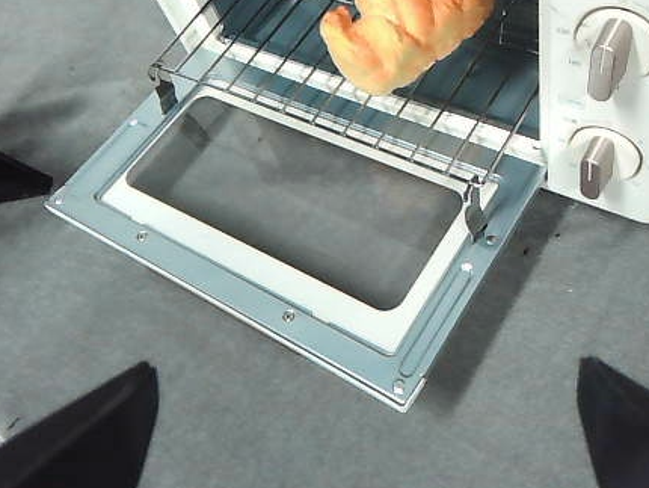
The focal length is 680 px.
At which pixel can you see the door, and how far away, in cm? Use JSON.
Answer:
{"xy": [295, 222], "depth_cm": 46.7}

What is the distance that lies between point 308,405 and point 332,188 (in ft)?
0.505

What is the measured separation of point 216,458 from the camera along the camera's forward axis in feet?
1.293

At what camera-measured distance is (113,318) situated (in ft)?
1.528

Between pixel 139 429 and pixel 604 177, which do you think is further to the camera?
pixel 604 177

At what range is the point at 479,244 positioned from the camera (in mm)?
373

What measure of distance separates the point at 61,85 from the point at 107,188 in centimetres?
18.2

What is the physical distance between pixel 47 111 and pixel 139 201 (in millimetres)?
190

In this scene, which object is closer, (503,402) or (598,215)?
(503,402)

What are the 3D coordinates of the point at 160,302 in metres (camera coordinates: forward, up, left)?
(0.463, -0.039, 0.108)

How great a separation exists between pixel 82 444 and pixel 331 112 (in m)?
0.395

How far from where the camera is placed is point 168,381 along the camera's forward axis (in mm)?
429

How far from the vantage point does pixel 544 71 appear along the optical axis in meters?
0.317

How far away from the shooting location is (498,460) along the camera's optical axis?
351 millimetres

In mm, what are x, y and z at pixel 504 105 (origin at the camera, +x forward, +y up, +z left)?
(451, 94, -122)

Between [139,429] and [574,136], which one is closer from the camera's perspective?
[139,429]

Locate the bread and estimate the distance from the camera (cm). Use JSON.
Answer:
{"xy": [408, 14], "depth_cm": 37.2}

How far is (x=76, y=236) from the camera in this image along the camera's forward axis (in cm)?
51.2

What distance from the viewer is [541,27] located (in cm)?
29.5
